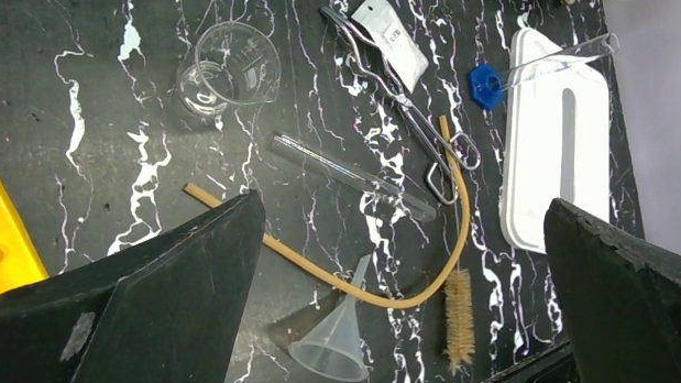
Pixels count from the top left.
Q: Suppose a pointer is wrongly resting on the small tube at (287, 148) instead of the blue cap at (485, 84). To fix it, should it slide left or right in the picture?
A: right
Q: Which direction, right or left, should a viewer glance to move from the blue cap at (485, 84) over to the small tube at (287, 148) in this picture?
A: left
